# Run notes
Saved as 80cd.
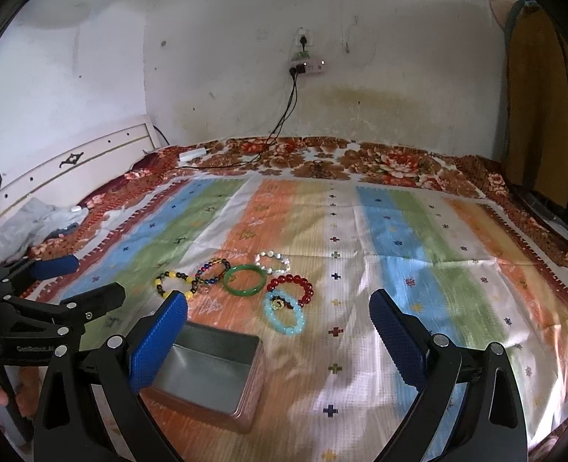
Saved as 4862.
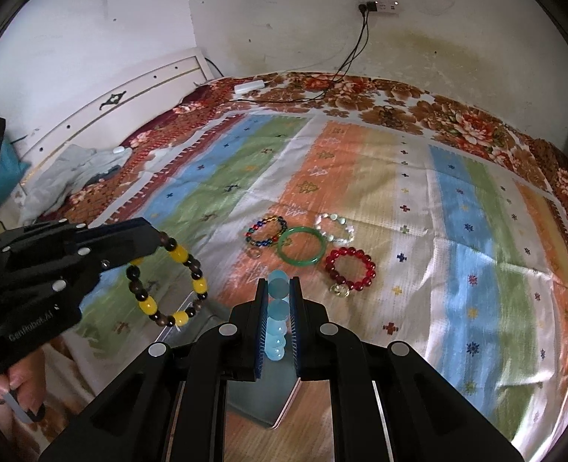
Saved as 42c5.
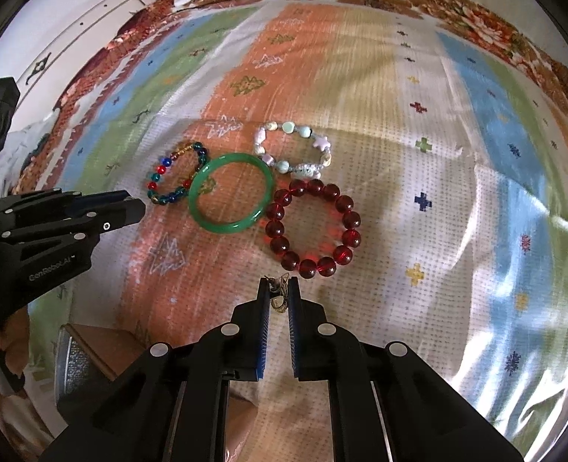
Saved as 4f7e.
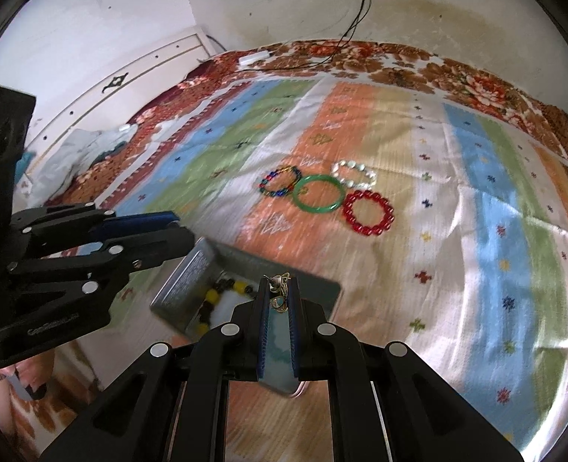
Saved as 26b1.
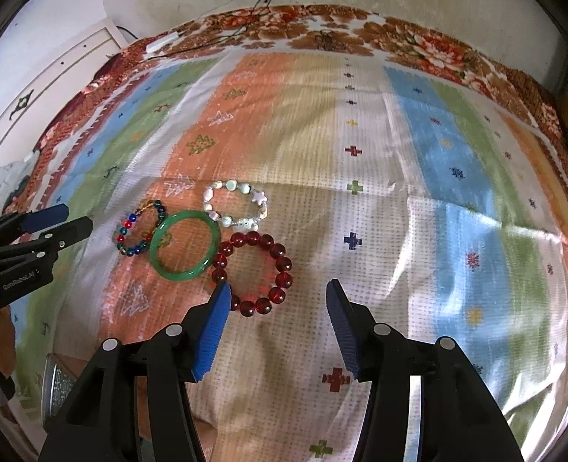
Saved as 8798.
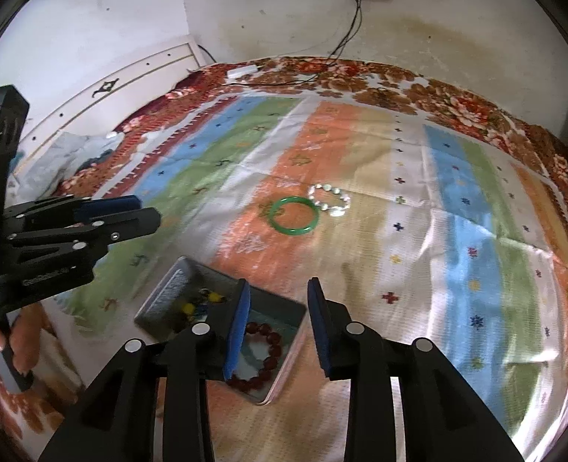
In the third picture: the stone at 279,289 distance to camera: 13cm
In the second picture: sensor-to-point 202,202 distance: 43cm
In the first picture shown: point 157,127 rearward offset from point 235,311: 84cm
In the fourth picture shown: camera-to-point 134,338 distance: 21cm
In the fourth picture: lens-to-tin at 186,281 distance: 20cm
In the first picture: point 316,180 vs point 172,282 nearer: Point 172,282
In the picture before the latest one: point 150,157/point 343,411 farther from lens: Point 150,157
